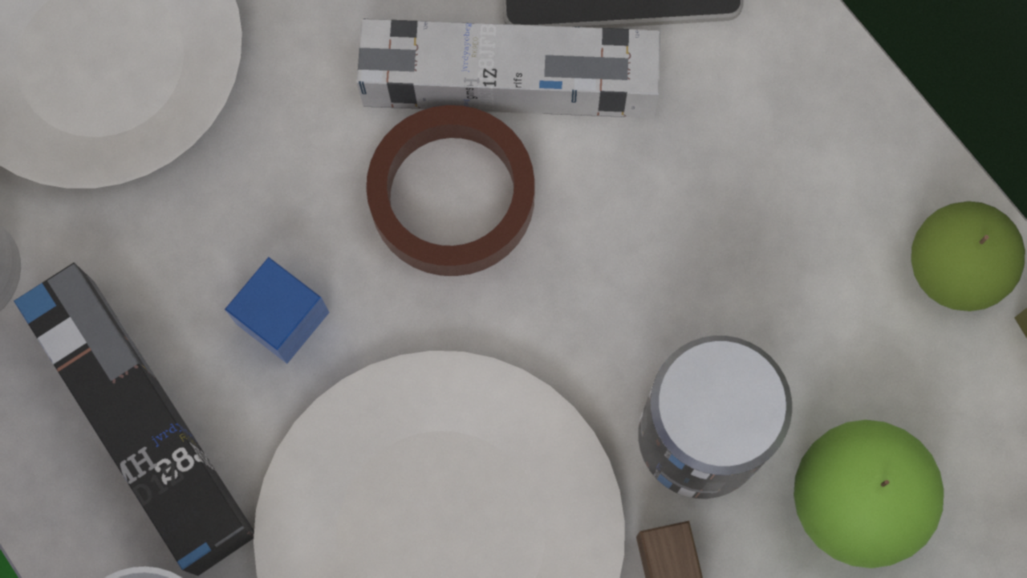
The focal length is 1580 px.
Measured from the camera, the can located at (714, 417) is 82cm away.
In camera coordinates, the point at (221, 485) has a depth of 90cm.
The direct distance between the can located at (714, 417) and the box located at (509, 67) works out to 26cm.
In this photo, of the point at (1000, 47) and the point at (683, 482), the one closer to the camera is the point at (683, 482).
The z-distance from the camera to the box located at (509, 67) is 94cm.
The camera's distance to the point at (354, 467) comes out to 92cm.
